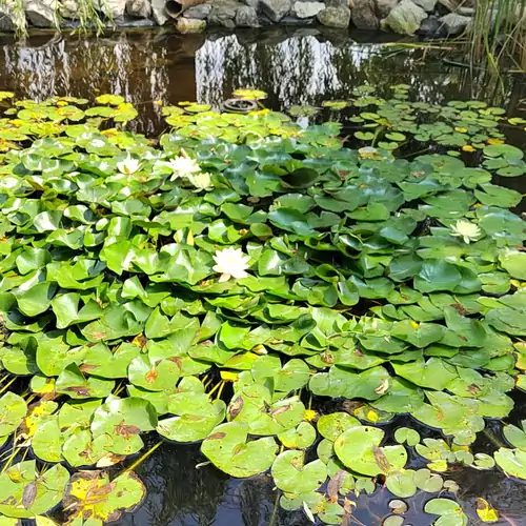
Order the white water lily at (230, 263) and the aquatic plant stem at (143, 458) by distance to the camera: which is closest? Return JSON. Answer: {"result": "aquatic plant stem"}
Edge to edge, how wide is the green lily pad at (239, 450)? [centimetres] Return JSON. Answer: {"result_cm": 20.3}
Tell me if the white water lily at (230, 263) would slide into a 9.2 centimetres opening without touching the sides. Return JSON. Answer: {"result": false}
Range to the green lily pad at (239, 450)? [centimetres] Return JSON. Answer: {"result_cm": 231.2}
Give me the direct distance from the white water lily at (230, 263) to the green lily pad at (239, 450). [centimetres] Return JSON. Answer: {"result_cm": 70.3}
